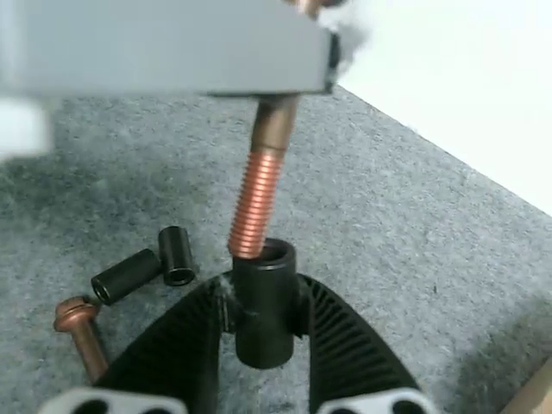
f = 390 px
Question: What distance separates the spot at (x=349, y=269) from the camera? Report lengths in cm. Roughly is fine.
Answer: About 28 centimetres from the camera.

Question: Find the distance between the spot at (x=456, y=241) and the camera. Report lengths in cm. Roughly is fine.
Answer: About 33 centimetres from the camera.

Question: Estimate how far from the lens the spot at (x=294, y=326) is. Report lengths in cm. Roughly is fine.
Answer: It's about 12 centimetres away.

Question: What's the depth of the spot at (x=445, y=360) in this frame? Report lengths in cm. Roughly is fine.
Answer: 24 centimetres, roughly.

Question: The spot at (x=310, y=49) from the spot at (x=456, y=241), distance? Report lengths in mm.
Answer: approx 296 millimetres

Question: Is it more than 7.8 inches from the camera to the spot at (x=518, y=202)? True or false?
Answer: true

